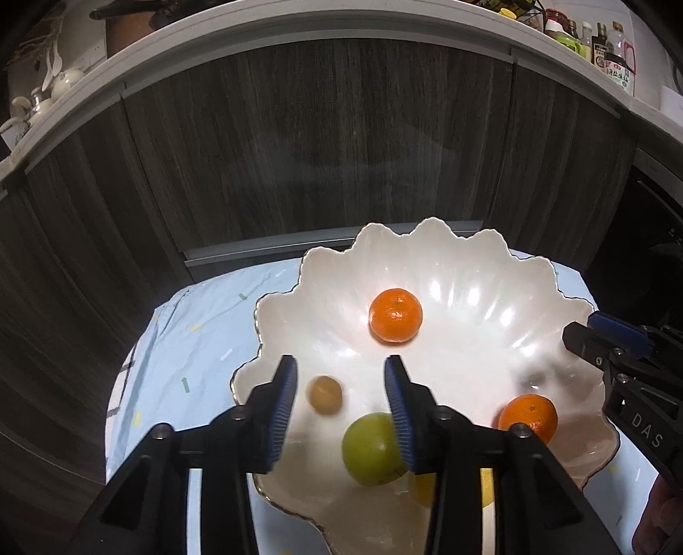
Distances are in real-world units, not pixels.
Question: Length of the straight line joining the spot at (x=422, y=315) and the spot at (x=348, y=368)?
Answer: Roughly 0.075 m

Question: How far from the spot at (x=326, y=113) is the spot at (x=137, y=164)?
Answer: Roughly 0.302 m

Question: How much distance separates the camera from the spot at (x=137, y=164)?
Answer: Roughly 0.310 m

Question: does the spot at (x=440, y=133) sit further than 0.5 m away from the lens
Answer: No

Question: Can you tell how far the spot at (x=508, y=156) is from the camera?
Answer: Roughly 0.363 m

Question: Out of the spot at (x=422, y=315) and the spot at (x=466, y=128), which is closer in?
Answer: The spot at (x=422, y=315)

